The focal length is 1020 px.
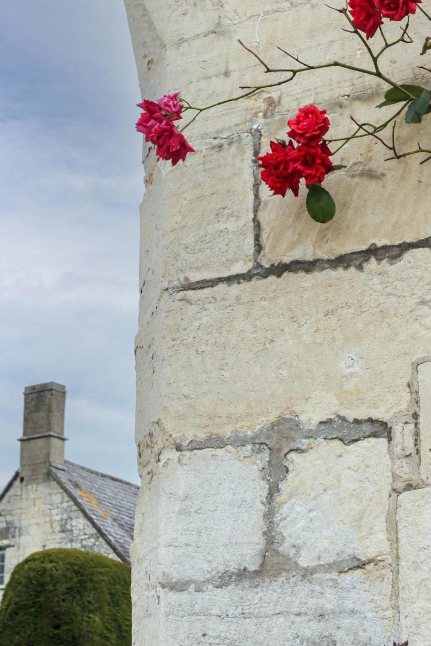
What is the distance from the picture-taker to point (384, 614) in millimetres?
1877

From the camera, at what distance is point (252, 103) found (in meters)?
2.35

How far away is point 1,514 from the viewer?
17239 mm

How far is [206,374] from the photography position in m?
2.20

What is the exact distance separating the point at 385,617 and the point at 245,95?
3.74 feet

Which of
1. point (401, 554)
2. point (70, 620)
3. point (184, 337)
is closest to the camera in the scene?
point (401, 554)

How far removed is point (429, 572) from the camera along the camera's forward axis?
6.02 ft

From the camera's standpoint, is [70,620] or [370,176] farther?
[70,620]

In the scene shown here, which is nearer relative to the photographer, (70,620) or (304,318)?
(304,318)

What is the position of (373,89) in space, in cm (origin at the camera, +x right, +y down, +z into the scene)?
(34, -50, 220)

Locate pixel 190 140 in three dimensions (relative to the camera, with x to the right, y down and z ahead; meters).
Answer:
(-0.06, -0.43, 2.40)

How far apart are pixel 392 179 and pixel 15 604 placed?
973cm

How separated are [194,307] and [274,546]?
56 centimetres

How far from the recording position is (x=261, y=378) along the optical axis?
2.13m

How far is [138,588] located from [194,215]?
2.76 feet

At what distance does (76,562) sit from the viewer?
36.8 feet

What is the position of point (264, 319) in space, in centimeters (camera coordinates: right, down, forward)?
(10, -1, 217)

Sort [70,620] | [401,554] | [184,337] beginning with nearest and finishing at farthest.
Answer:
[401,554] → [184,337] → [70,620]

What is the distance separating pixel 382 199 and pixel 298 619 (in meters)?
0.86

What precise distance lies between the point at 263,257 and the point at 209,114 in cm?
41

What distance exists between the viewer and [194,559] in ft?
6.83

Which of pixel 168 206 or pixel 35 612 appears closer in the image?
pixel 168 206

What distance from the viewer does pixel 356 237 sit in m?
2.11
